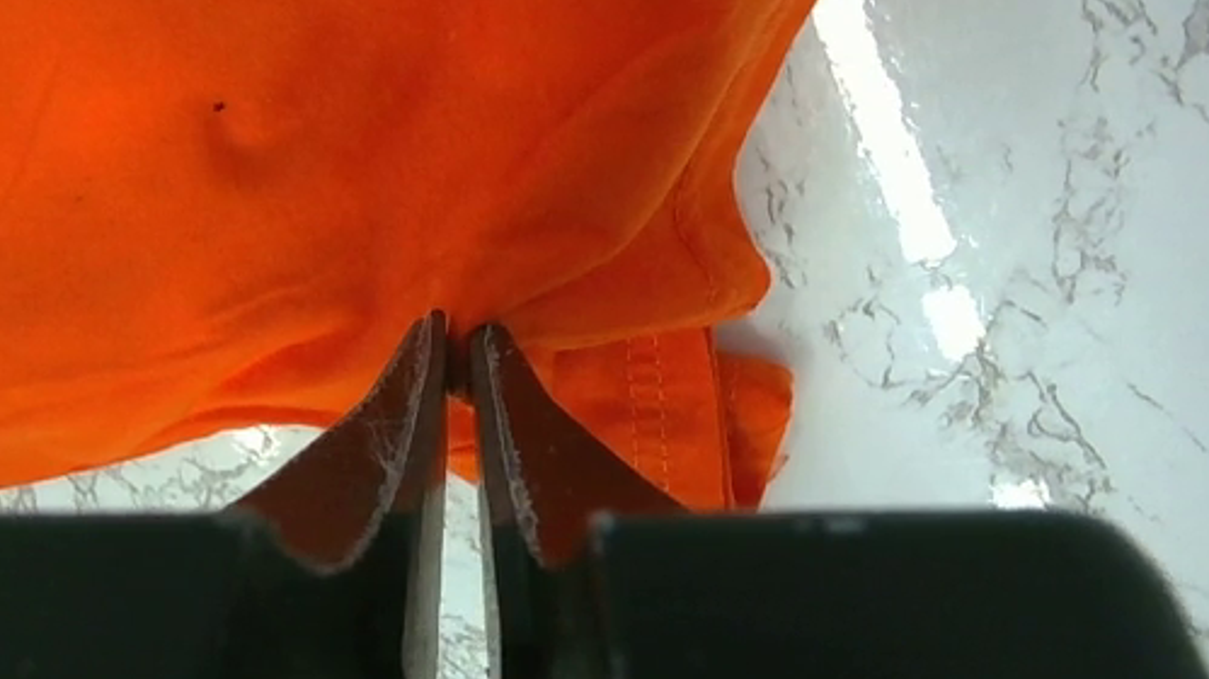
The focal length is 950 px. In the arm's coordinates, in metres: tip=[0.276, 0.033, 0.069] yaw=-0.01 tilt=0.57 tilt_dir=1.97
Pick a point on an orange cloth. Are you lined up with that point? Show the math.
Orange cloth: pixel (117, 190)
Spot straight below the gripper: (499, 269)
Error right in the picture ≈ -0.085 m
Error up in the picture ≈ 0.007 m
Picture right, in the arm's axes = (cos(yaw), sin(yaw)) = (cos(-0.01), sin(-0.01)) = (1.000, -0.010)
Picture up, in the arm's axes = (-sin(yaw), cos(yaw)) = (0.010, 1.000)
Move = error right × picture right + error up × picture up = -0.085 × (1.000, -0.010) + 0.007 × (0.010, 1.000) = (-0.085, 0.008) m
Goal = tip + move = (0.276, 0.033) + (-0.085, 0.008) = (0.191, 0.041) m
Length of the move = √((-0.085)² + 0.008²) = 0.085 m
Lined up (within 0.02 m)? 0.085 ≥ 0.02, so no
